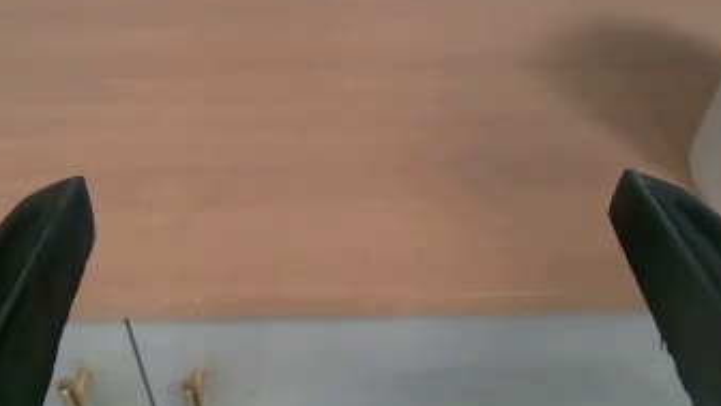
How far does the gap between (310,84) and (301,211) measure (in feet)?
0.51

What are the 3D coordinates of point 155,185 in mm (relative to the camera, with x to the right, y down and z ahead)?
(-143, -12, 480)

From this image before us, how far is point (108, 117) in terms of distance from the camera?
0.54 metres

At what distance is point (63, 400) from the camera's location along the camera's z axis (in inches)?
17.71

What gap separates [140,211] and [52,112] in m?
0.15

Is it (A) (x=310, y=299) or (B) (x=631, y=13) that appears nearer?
(A) (x=310, y=299)

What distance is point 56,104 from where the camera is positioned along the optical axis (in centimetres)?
55.0

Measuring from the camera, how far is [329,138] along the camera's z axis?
52.8cm

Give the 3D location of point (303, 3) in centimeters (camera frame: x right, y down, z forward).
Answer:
(-5.7, -19.6, 69.3)

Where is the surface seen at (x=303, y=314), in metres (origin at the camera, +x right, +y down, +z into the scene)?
(-0.034, 0.065, 0.409)

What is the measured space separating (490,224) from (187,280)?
19.8cm

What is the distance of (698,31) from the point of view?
67.2cm

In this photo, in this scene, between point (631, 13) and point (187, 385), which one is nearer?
point (187, 385)

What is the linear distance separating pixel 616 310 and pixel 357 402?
0.19 metres

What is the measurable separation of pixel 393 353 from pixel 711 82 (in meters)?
0.36

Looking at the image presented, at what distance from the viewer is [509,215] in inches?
18.59

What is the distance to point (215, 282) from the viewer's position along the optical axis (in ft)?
1.37

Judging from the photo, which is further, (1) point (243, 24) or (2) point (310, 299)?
(1) point (243, 24)

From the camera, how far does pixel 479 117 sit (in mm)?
557

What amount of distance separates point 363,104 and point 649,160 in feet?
0.71

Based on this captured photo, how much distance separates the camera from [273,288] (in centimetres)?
41.6
